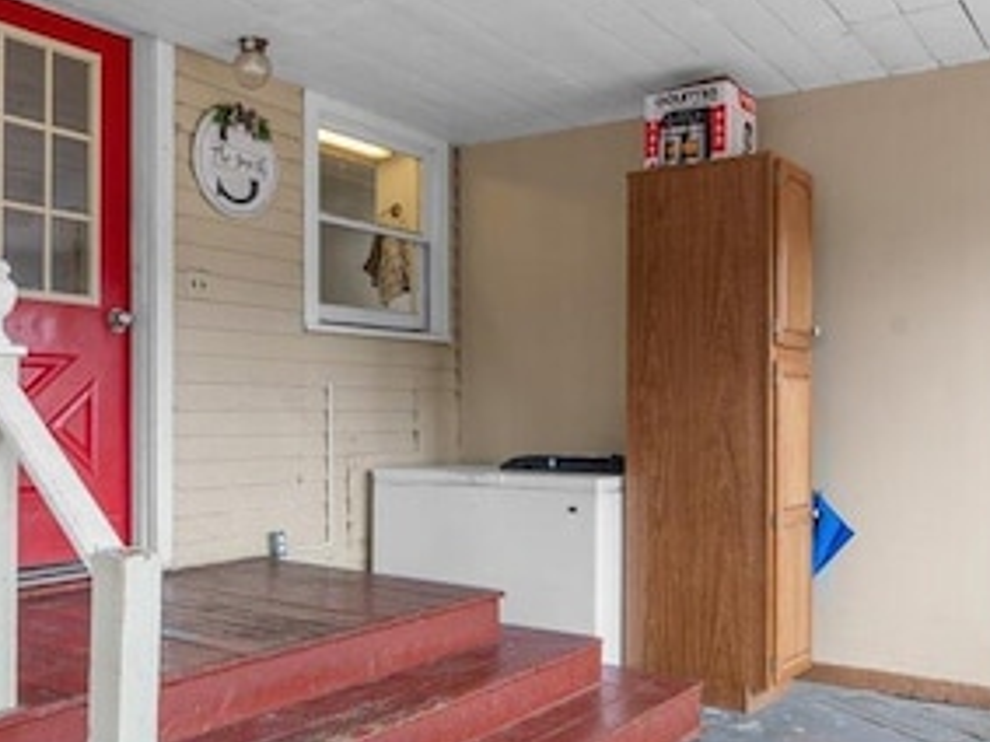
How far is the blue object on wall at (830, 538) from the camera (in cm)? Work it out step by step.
Opposite edges: (817, 490), (817, 576)
Actual span ~ 34.4 cm
Span in the image = 576 - 490 = 86 px
Focal length ~ 1060 px
Distance = focal length * actual span / span in the image = 1060 * 34.4 / 86 = 424.0 cm
